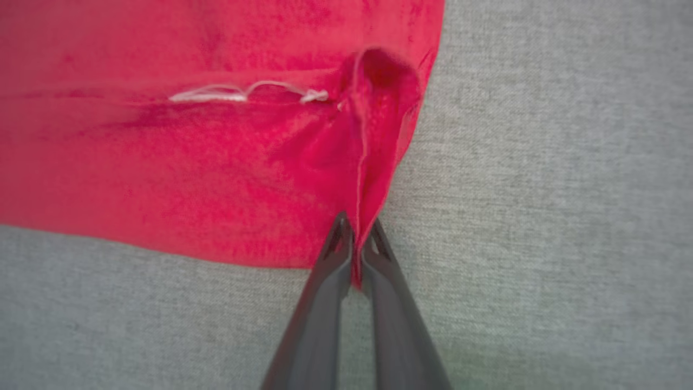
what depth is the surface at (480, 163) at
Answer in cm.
9.6
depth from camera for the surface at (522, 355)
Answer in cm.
9.1
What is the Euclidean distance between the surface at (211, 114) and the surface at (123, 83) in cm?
4.3
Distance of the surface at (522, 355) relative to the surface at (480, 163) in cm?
6.9
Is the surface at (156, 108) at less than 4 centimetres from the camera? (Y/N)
N
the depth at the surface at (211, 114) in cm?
10.1
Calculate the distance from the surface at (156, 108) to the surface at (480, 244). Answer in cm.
13.3
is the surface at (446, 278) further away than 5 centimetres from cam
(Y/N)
Y
